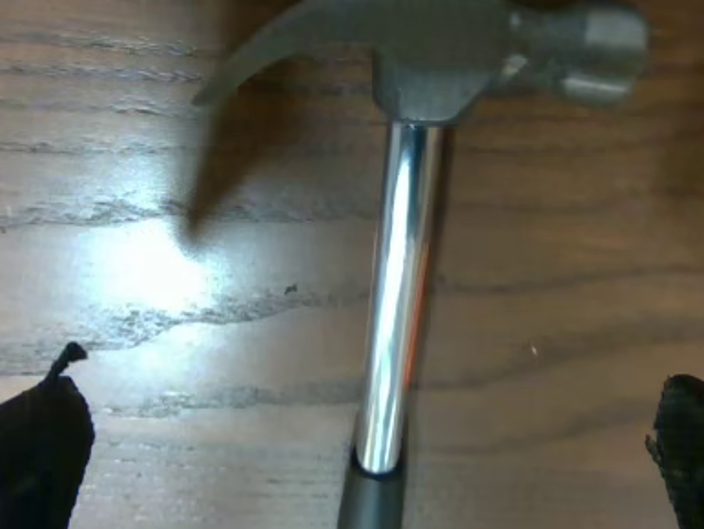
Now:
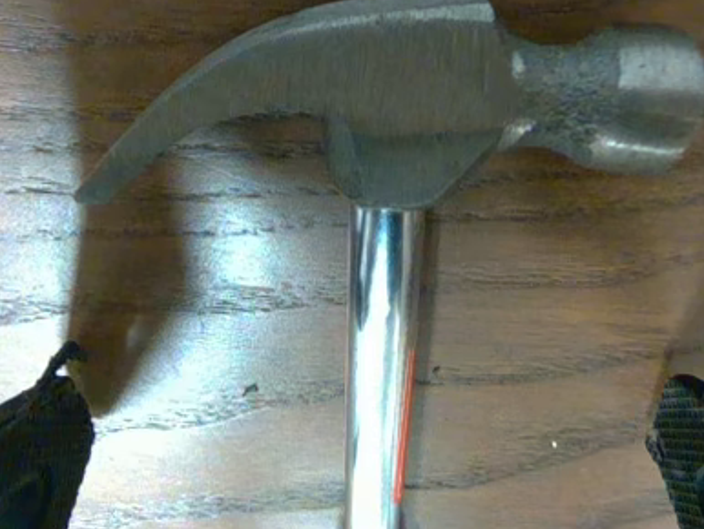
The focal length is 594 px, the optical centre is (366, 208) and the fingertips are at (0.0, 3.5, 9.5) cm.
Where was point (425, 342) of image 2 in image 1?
[436, 253]
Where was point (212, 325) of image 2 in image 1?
[265, 232]
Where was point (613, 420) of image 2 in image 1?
[582, 331]
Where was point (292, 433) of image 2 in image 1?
[321, 331]
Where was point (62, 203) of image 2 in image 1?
[160, 122]
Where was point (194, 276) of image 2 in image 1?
[257, 188]
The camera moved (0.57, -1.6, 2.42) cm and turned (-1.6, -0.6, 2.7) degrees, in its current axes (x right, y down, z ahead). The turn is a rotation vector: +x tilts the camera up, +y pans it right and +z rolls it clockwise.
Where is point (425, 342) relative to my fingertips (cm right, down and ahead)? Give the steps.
Same point in image 1: (436, 253)
Lens distortion: small
Without the rotation = (436, 253) rotated by (1.6, 0.6, -2.7) degrees = (444, 233)
Shift in y = 233 - 342 = -109 px
Pixels from centre = 233 - 208 = 25 px
Depth = (focal length * move down - pixels from centre * move ahead) / shift = (594 * (-1.6) - 25 * 2.42) / (-109) = (-950.4 - 60.5) / (-109) = -1010.9 / (-109) = 9.3 cm
Right of the camera = (x - centre x) * depth / focal length = (425 - 366) * 9.3 / 594 = 0.9 cm
Down from the camera = (y - centre y) * depth / focal length = (342 - 208) * 9.3 / 594 = 2.1 cm
Offset = (right, down, depth) - fingertips = (0.9, 2.1, 9.3) - (0.0, 3.5, 9.5) = (0.9, -1.4, -0.2) cm
Would the fingertips close on that exact spot? maybe
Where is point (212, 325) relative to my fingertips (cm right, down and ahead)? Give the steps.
Same point in image 1: (265, 232)
Lens distortion: small
Without the rotation = (265, 232) rotated by (1.6, 0.6, -2.7) degrees = (272, 220)
Shift in y = 220 - 325 = -105 px
Pixels from centre = 220 - 208 = 12 px
Depth = (focal length * move down - pixels from centre * move ahead) / shift = (594 * (-1.6) - 12 * 2.42) / (-105) = (-950.4 - 29.04) / (-105) = -979.44 / (-105) = 9.3 cm
Right of the camera = (x - centre x) * depth / focal length = (212 - 366) * 9.3 / 594 = -2.4 cm
Down from the camera = (y - centre y) * depth / focal length = (325 - 208) * 9.3 / 594 = 1.8 cm
Offset = (right, down, depth) - fingertips = (-2.4, 1.8, 9.3) - (0.0, 3.5, 9.5) = (-2.4, -1.7, -0.2) cm
Would the fingertips close on that exact spot? maybe
